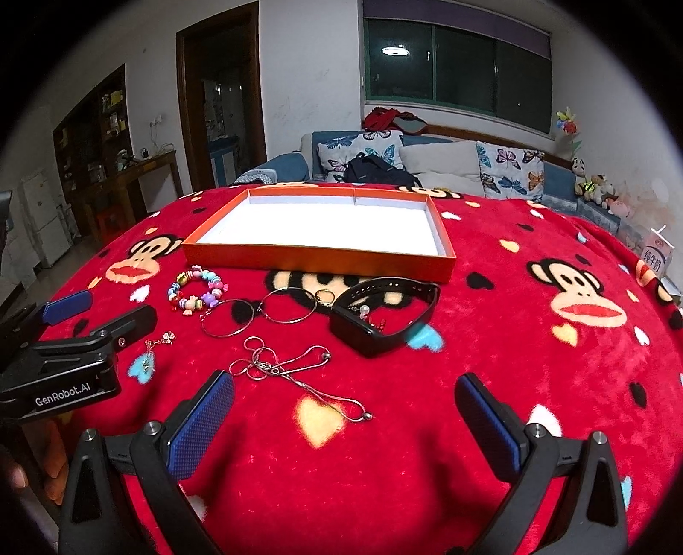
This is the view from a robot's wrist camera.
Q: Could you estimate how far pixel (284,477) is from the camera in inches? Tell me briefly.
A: Roughly 4.4 in from the viewpoint.
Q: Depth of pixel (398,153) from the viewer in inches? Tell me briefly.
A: About 61.3 in from the camera.
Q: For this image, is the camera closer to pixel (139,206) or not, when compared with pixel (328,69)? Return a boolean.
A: false
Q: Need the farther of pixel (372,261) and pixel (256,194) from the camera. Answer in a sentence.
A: That's pixel (256,194).
